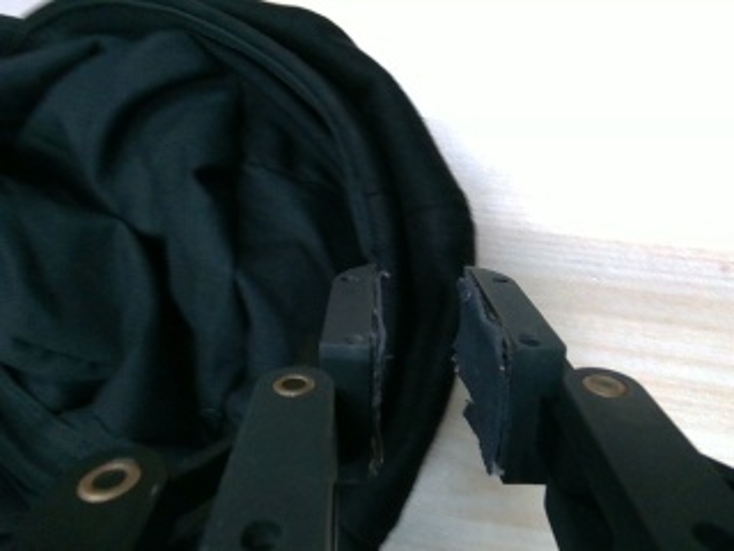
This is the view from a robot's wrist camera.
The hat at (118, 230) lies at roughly 180 mm from the camera.
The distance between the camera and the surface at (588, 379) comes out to 72 mm.
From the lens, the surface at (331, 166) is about 179 mm away.
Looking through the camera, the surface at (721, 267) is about 165 mm away.
